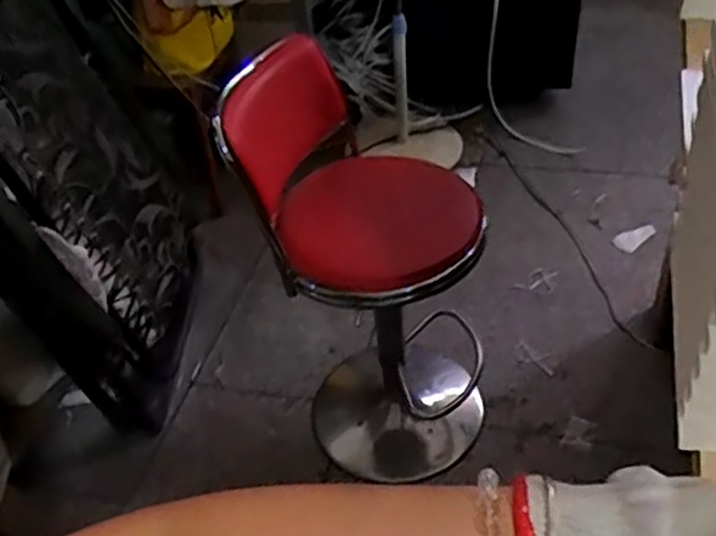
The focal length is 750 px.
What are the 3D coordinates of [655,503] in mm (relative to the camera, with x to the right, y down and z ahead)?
(137, 108, 340)

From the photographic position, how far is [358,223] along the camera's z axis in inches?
55.13

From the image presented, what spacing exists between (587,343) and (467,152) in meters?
0.83

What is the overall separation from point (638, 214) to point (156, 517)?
1.99 metres

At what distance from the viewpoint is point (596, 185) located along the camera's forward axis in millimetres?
2264

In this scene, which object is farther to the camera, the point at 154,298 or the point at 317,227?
the point at 154,298

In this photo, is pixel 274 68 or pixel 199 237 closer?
pixel 274 68

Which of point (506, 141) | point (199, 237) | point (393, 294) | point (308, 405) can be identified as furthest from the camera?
point (506, 141)

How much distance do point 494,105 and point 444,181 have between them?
4.305 feet

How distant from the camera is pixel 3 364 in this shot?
4.973 feet

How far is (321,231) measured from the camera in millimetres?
1325

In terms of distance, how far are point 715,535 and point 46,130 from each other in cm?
127.7

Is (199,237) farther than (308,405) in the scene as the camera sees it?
Yes

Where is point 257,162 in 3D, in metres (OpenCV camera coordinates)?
(-0.158, -0.166, 1.175)

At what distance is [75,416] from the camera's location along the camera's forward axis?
175.5 centimetres

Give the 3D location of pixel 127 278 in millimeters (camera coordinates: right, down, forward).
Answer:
(-447, 21, 1452)

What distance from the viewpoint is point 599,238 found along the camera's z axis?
2.10 m

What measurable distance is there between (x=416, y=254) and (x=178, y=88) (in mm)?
864

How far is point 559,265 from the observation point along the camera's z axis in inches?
80.25

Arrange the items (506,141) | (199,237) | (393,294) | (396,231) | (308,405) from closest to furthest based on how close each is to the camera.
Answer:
1. (393,294)
2. (396,231)
3. (308,405)
4. (199,237)
5. (506,141)

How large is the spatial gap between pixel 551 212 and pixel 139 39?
123.4cm

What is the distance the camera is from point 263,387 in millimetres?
1808

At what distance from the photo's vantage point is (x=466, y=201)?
1.50 meters
